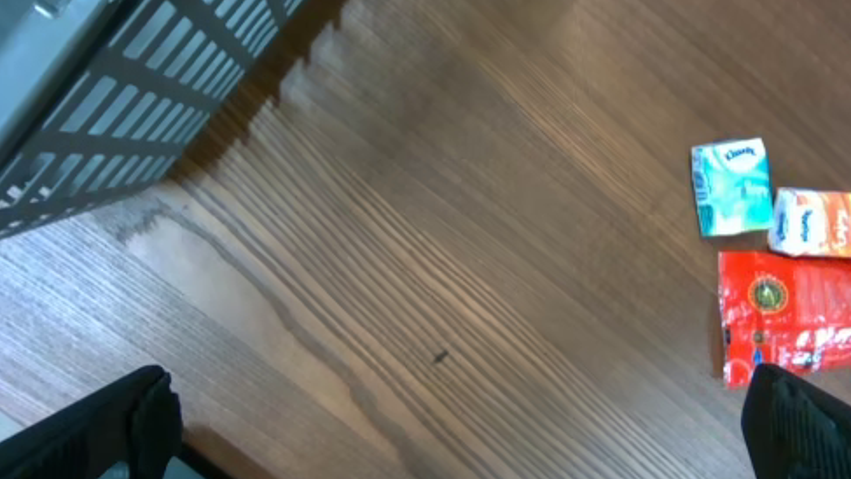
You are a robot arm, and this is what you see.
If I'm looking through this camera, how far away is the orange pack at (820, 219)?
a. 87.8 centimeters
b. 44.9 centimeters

b. 44.9 centimeters

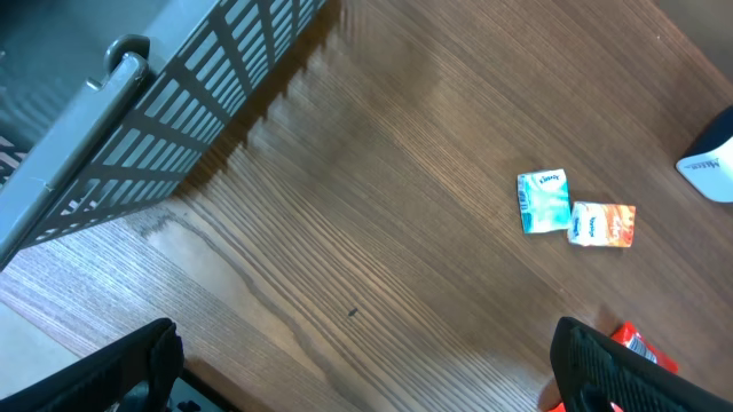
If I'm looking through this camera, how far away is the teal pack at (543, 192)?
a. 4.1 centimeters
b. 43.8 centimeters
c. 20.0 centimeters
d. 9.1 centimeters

b. 43.8 centimeters

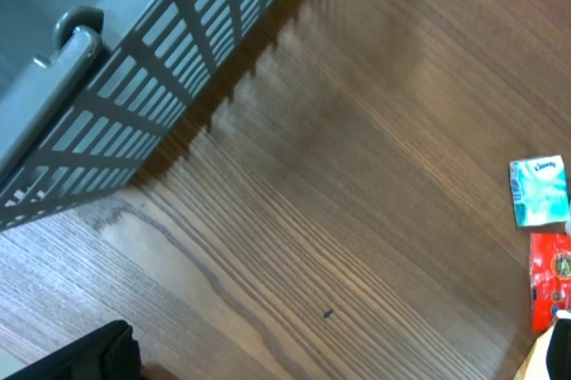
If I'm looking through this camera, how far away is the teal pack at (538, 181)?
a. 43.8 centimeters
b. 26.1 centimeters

a. 43.8 centimeters

